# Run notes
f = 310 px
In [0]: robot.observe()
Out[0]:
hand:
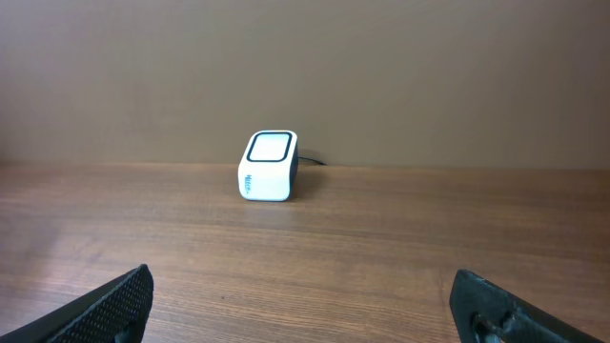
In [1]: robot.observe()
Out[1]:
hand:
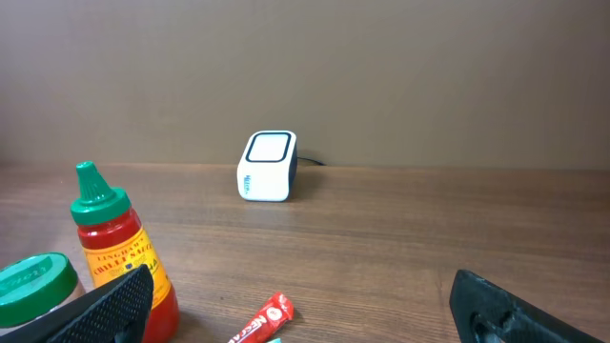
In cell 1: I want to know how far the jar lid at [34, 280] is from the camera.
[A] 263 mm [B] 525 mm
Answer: [A] 263 mm
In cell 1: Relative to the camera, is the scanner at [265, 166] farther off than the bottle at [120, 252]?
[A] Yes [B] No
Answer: [A] Yes
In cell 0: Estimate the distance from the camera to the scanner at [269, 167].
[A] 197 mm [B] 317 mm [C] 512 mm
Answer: [C] 512 mm
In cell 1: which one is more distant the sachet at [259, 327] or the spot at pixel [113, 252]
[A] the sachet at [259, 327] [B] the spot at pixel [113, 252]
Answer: [A] the sachet at [259, 327]
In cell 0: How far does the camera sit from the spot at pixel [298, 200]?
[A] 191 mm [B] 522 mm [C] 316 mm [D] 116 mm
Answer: [B] 522 mm
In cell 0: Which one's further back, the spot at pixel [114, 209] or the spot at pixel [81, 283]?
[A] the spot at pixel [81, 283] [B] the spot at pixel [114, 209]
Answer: [B] the spot at pixel [114, 209]
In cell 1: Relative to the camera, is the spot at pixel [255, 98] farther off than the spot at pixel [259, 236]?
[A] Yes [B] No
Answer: [A] Yes
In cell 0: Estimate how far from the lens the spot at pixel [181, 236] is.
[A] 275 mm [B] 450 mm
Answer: [B] 450 mm
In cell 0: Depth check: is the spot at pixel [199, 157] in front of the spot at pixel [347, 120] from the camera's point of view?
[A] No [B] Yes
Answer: [A] No
